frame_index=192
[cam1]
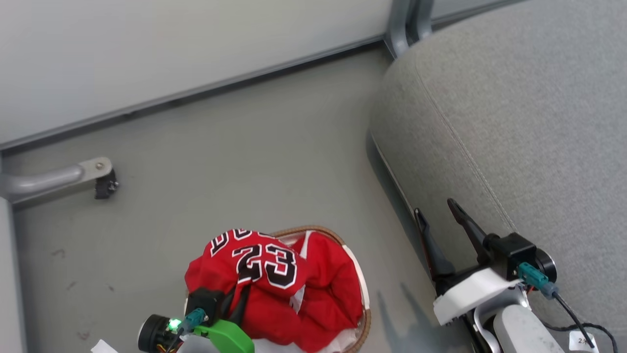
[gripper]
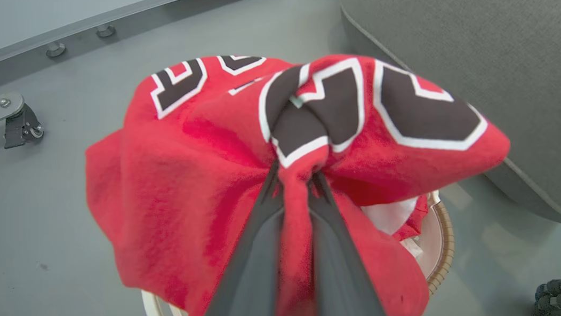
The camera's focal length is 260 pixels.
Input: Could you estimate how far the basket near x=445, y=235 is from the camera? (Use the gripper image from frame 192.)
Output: 0.270m
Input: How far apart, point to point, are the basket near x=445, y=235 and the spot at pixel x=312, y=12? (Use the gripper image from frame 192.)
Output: 0.579m
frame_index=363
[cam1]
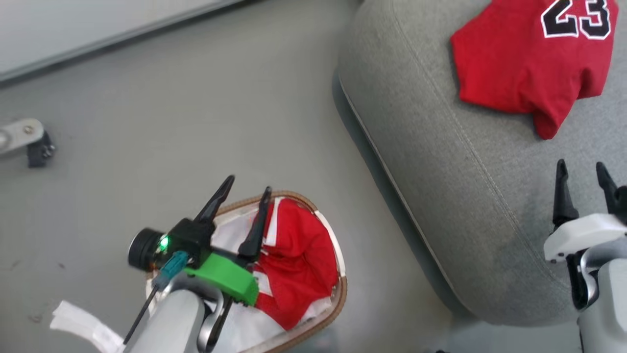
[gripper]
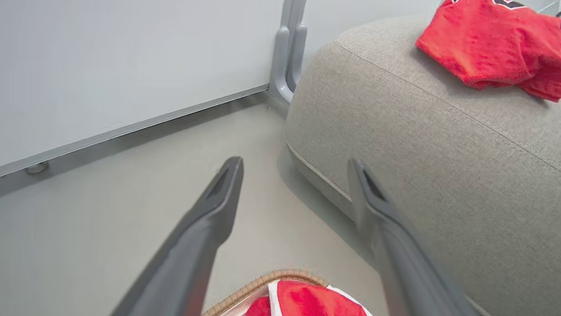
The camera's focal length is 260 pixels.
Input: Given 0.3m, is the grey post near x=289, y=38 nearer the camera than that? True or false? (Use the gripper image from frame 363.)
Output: False
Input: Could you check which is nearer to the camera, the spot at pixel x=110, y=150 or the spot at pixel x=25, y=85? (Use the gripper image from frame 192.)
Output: The spot at pixel x=110, y=150
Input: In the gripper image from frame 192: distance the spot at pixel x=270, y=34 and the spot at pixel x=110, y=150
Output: 0.562m
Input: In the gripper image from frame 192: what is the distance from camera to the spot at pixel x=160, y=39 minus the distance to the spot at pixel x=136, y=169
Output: 0.465m
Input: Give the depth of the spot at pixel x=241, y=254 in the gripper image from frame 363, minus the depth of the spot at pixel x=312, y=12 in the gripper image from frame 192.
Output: -0.165m
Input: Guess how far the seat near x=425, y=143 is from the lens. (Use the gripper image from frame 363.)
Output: 0.320m
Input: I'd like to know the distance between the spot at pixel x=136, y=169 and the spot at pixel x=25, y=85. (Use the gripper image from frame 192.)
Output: 0.603m
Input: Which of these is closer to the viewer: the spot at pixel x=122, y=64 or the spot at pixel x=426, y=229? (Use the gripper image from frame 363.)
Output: The spot at pixel x=426, y=229
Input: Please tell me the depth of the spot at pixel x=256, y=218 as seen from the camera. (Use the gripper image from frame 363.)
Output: 0.520m
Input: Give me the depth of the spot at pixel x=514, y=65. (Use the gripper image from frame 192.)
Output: 0.286m
